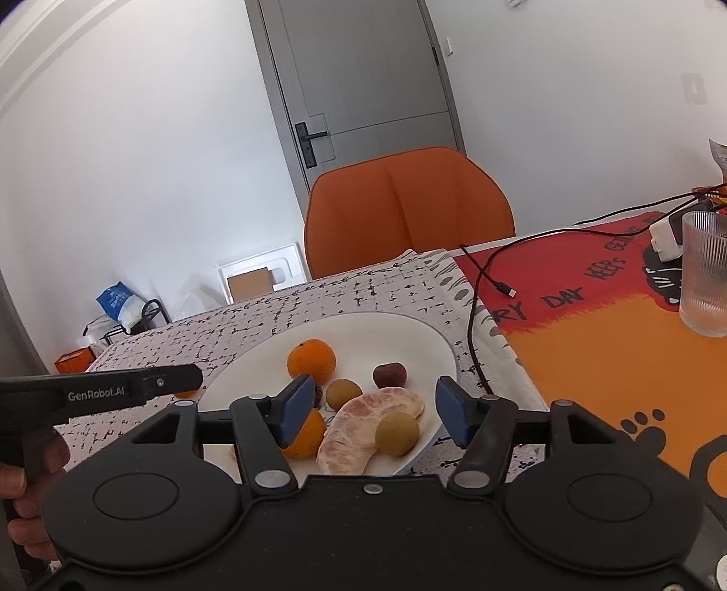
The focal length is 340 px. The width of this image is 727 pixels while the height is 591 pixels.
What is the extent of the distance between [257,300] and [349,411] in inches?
13.92

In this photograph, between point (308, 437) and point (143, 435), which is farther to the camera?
point (308, 437)

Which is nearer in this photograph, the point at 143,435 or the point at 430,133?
the point at 143,435

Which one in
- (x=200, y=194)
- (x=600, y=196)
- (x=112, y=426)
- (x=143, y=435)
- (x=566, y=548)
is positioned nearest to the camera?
(x=566, y=548)

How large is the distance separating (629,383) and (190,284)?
1990 millimetres

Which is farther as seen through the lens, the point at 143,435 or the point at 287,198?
the point at 287,198

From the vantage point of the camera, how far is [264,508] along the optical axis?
4.8cm

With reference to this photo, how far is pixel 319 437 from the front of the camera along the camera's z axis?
206 millimetres

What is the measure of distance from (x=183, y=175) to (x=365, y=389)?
5.739 feet

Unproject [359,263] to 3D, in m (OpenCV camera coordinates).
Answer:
(-0.030, -0.079, 0.729)

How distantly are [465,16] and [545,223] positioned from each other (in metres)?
0.898

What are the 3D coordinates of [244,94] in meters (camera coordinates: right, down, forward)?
(-0.641, -1.021, 1.376)

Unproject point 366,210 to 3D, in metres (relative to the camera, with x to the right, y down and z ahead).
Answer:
(-0.016, -0.201, 0.745)

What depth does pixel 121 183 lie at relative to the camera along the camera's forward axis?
1.455 metres

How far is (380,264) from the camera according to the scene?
524 mm

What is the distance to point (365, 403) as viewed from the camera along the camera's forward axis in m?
0.226

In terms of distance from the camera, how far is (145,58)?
1.178m

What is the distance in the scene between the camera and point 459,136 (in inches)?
60.82

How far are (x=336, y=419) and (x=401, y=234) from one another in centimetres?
61.5

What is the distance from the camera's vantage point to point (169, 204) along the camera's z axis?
1556mm

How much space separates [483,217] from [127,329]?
1880 millimetres

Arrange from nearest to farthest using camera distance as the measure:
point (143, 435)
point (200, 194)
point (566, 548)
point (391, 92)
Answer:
point (566, 548) → point (143, 435) → point (391, 92) → point (200, 194)

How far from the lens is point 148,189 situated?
1502 millimetres
